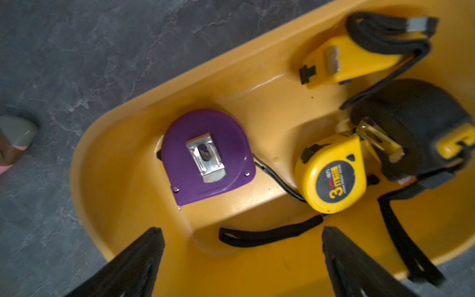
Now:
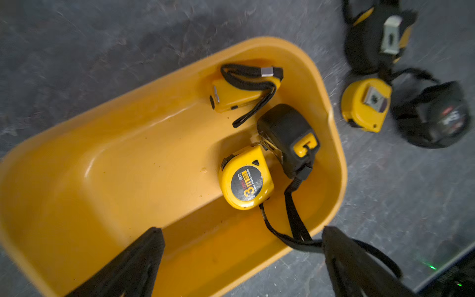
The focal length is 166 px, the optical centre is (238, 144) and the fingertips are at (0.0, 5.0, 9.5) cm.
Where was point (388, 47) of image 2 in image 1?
out of view
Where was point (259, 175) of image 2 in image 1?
[352, 174]
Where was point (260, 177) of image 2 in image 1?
[353, 176]
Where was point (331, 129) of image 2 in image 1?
out of view
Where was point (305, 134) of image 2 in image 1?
[459, 124]
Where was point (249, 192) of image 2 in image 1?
[336, 194]
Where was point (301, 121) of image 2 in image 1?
[452, 104]
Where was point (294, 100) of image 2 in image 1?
[432, 72]
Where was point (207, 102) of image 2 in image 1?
[294, 74]
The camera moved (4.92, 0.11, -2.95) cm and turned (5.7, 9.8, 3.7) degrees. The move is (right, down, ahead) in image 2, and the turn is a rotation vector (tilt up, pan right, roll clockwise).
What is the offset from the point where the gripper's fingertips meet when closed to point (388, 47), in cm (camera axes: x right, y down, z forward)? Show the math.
In image 1: out of view, so can't triangulate
Depth by eye ≈ 18.1 cm
Right of the camera ≈ 16.4 cm
Down from the camera ≈ -9.9 cm
Offset = (right, down, depth) − fingertips = (16.4, -9.9, 18.1) − (0.0, 5.0, 9.5) = (16.4, -14.9, 8.6) cm
If I closed now, would that point be between the fingertips? no
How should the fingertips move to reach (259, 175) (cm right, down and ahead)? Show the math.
In image 1: (352, 174)
Lens distortion: small
With the camera's turn undone = (352, 174) rotated by (-5.7, -9.8, -3.7) degrees = (318, 182)
Parallax in x = 318 − 259 = 59 px
Pixels from centre = 318 − 238 = 80 px
Depth = (focal length × move right − pixels from centre × move ahead) ÷ parallax = (166 × 4.92 − 80 × (-2.95)) ÷ 59 = (816.72 − (-236)) ÷ 59 = 1052.72 ÷ 59 = 17.8 cm
Right of the camera ≈ 2.2 cm
Down from the camera ≈ 3.1 cm
Offset = (right, down, depth) − fingertips = (2.2, 3.1, 17.8) − (0.0, 5.0, 9.5) = (2.2, -1.9, 8.3) cm
If I closed now, would that point be between the fingertips? no
